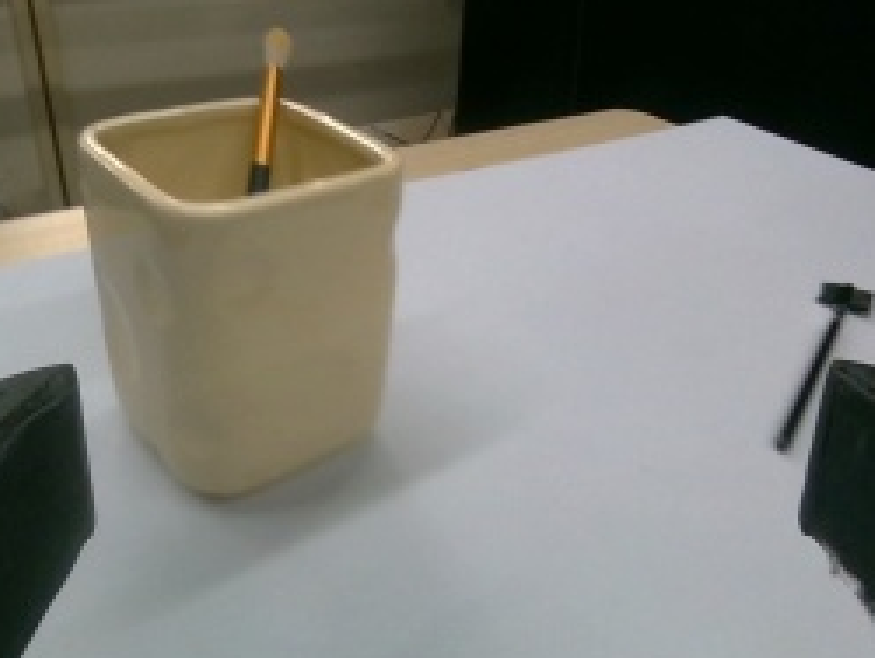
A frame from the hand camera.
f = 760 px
Want the cup farther from the image centre? Push it from which side, left or right?
right
If the cup were knocked straight sideways toward the closer of the photo's left and right edges, which edge would it head for, right or left?
left
